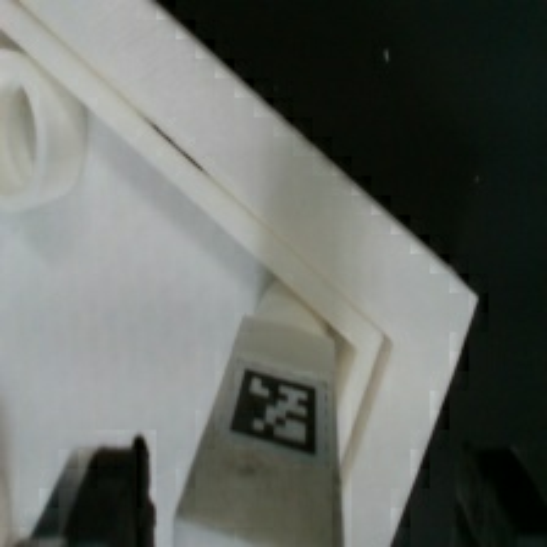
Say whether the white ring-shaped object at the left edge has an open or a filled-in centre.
Its centre is open.
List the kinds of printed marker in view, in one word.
Fiducial
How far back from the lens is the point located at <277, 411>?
9.6 cm
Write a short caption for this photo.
Tagged block inside a white frame's corner
